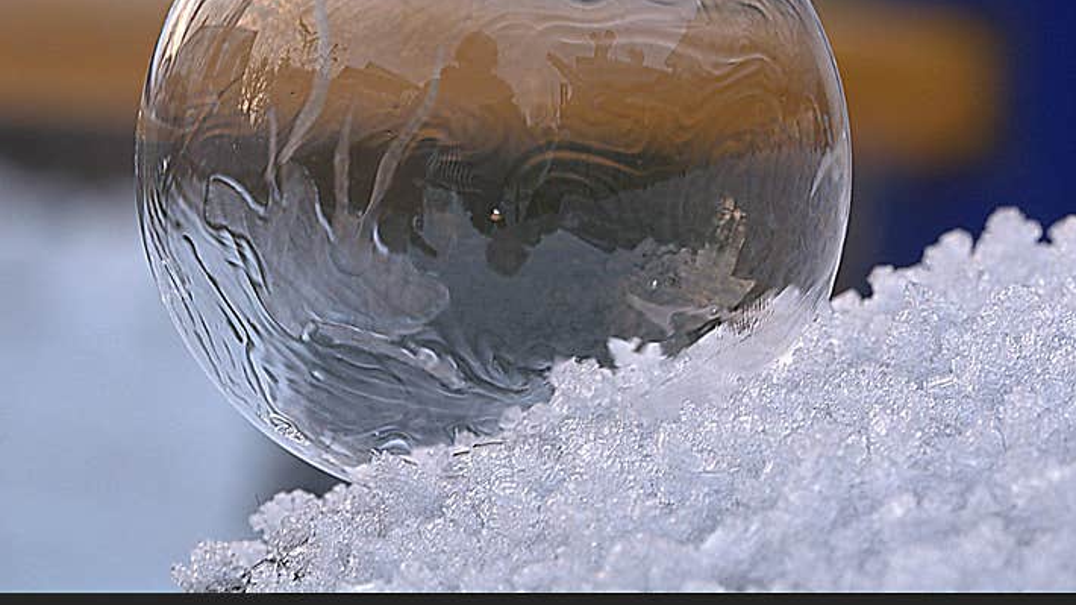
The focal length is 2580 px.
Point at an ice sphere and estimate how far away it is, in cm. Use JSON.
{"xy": [482, 131], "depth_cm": 21.3}
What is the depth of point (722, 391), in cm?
21.2
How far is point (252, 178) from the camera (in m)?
0.216
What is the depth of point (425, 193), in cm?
21.1
